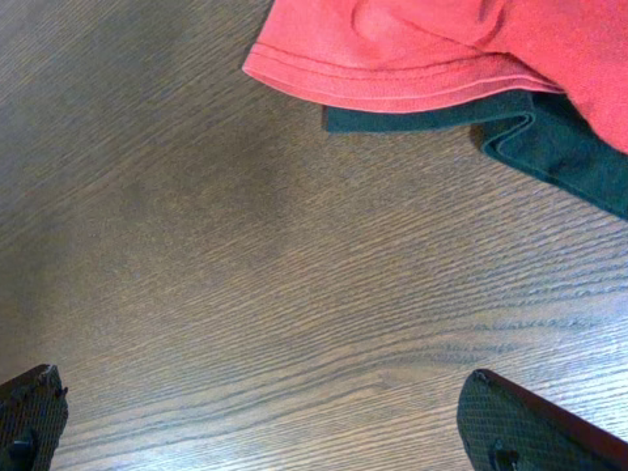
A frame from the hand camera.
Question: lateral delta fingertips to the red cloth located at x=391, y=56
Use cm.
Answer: 6.3 to the right

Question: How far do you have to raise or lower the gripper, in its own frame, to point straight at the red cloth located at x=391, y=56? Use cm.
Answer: 6.4 up

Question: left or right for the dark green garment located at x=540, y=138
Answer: right

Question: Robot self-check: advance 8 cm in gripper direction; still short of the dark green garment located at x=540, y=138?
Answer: Yes

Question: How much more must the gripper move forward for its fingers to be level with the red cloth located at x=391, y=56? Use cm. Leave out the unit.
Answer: 15.4

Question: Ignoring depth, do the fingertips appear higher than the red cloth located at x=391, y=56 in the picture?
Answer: No

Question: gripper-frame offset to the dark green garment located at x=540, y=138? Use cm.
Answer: 12.3 to the right; 3.2 up; 11.7 forward

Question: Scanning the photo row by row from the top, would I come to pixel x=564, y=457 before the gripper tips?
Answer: No

